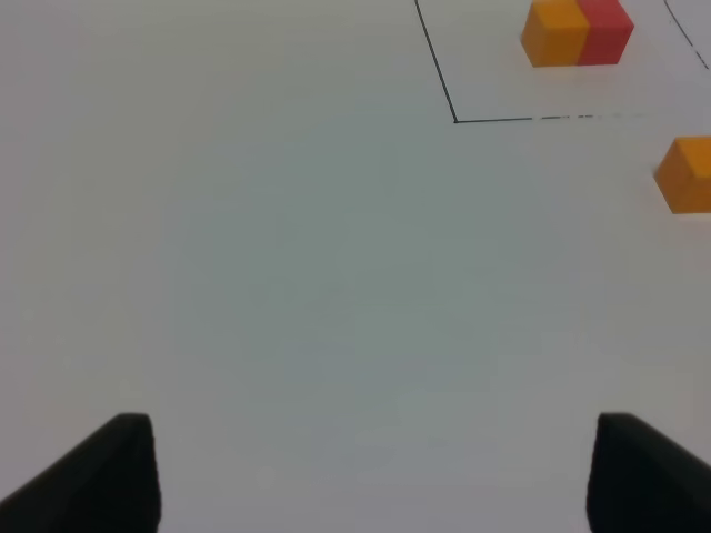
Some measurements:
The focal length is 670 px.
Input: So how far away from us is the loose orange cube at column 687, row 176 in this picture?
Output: Looks like 458 mm.
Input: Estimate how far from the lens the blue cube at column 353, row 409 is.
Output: I'd need a view that shows the blue cube, and this one doesn't.
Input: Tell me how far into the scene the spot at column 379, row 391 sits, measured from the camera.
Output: The spot at column 379, row 391 sits about 362 mm away.
